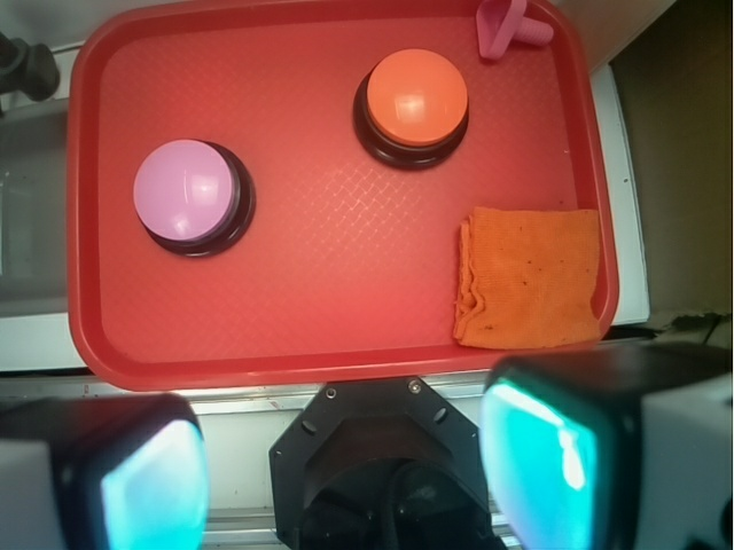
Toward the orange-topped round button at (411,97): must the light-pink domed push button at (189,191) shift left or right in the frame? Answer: right
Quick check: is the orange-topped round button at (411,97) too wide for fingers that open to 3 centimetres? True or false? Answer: true
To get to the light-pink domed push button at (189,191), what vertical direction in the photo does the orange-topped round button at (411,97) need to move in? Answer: down
